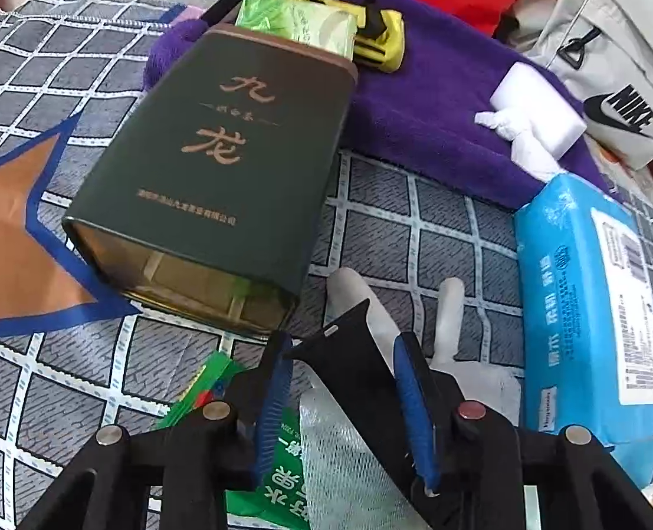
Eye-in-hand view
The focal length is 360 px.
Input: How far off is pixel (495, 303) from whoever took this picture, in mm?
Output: Somewhere near 193 mm.
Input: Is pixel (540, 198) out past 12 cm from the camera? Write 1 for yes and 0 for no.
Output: 1
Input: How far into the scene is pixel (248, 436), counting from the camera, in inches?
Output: Its depth is about 2.9 in.
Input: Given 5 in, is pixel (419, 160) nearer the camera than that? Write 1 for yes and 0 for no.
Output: 0
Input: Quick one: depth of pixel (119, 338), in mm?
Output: I'd estimate 129 mm.
